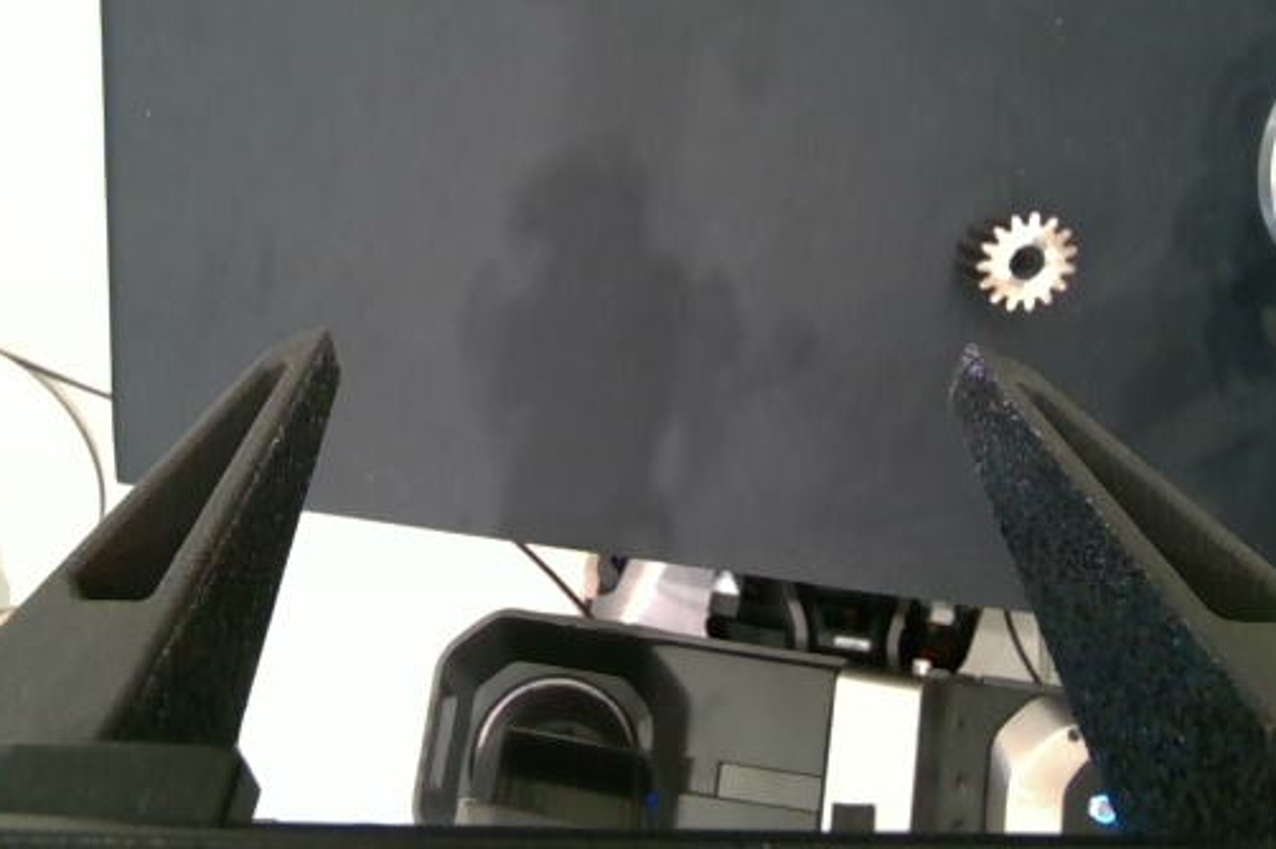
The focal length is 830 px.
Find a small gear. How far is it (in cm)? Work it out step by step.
Location: (1020, 250)
Edges: (977, 279), (1068, 240)
Size in pixels = sqrt((1068 - 977)**2 + (279 - 240)**2) = 99 px
Actual size ~ 4.1 cm
Depth = focal length * actual size / size in pixels = 830 * 4.1 / 99 = 34.4 cm
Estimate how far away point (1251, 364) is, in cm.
38.3
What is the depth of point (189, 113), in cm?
37.0
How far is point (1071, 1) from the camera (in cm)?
34.5
